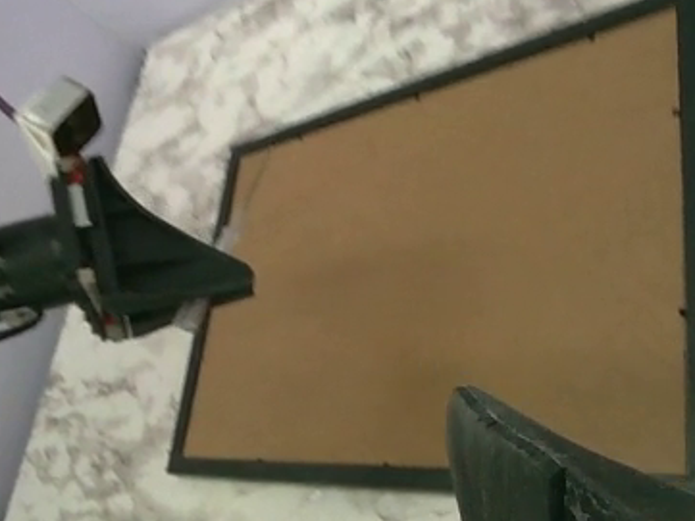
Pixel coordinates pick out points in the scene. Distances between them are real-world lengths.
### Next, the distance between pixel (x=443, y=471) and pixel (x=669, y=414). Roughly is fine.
Roughly 0.14 m

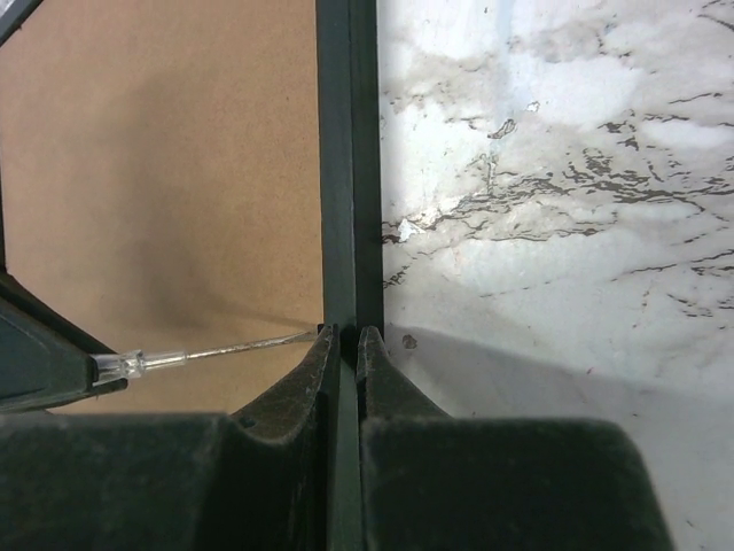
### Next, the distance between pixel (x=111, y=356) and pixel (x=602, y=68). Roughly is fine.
Roughly 0.18 m

